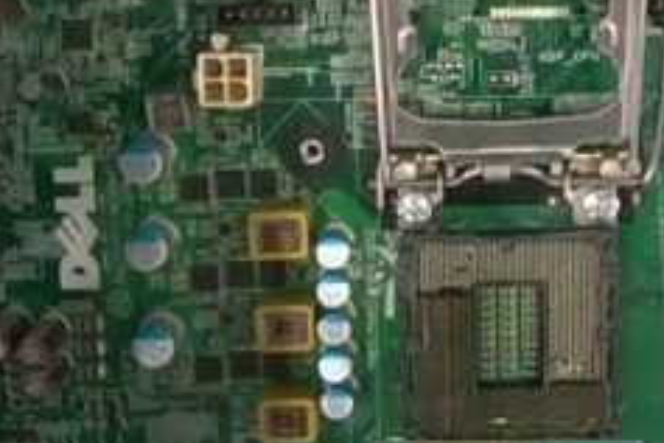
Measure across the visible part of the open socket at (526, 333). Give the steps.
Physical size ~ 4.1 cm
Endpoints: (404, 333), (614, 333)
Size in the image = 614 - 404 = 210 px
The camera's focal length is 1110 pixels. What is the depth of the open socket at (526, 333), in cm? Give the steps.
Distance from the camera = focal length * physical size / size in the image = 1110 * 4.1 / 210 = 21.7 cm
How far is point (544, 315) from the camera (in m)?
0.218
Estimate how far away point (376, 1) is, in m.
0.195
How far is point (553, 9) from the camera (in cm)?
21.2
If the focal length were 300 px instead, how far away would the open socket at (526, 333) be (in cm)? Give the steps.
Distance from the camera = focal length * physical size / size in the image = 300 * 4.1 / 210 = 5.9 cm
